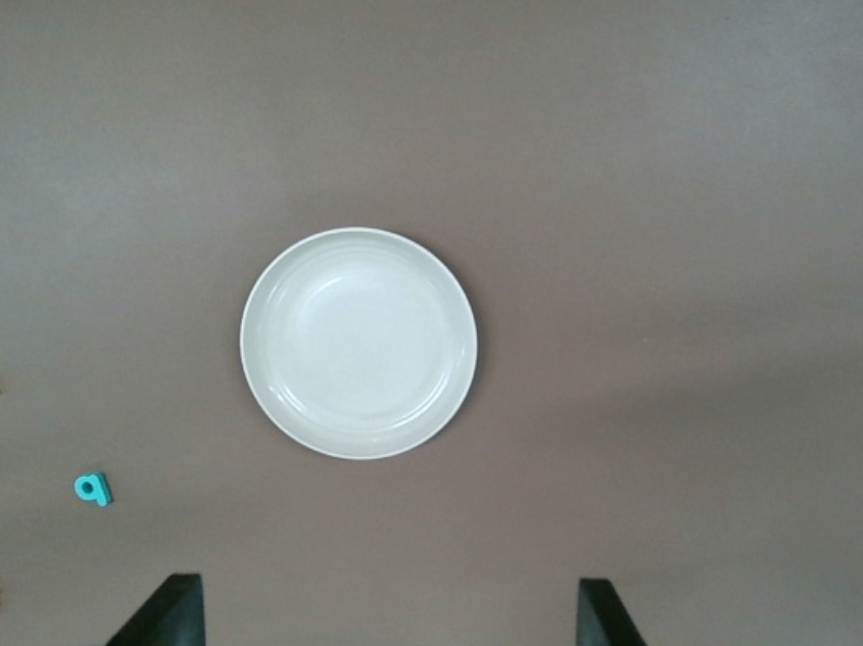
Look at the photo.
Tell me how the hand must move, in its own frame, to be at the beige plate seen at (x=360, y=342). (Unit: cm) left by 5.3, up by 3.0 and forward by 39.7
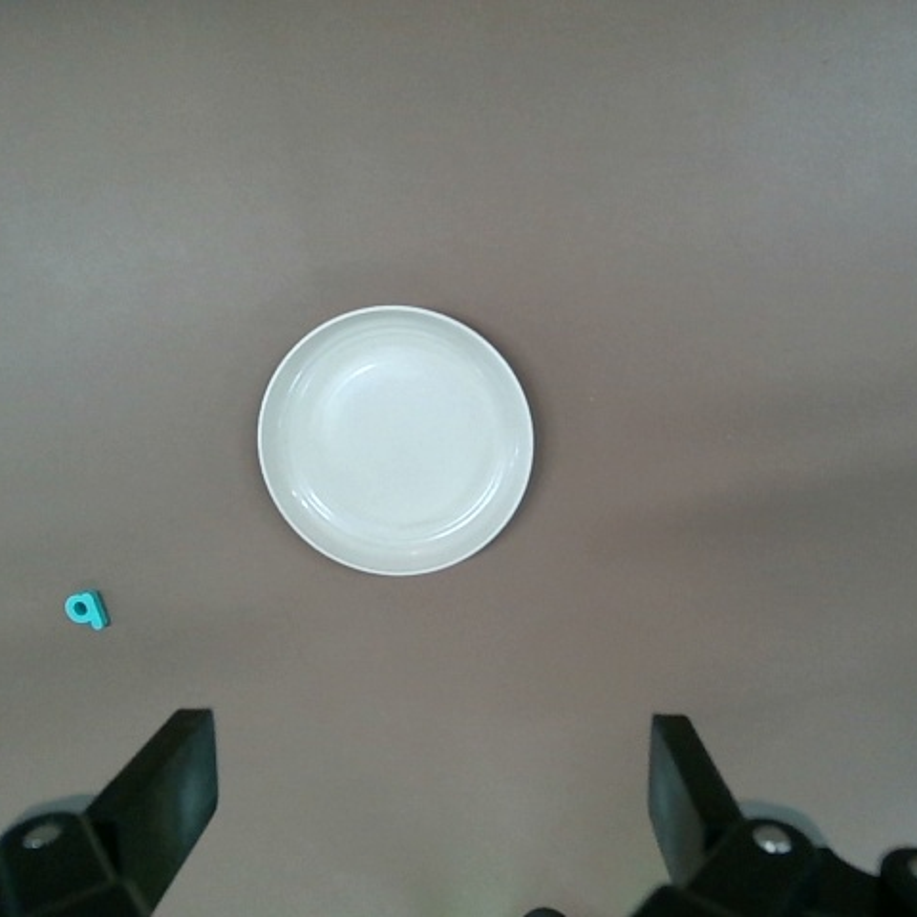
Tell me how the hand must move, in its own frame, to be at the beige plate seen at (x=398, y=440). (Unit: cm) left by 5.3, up by 3.0 and forward by 39.7
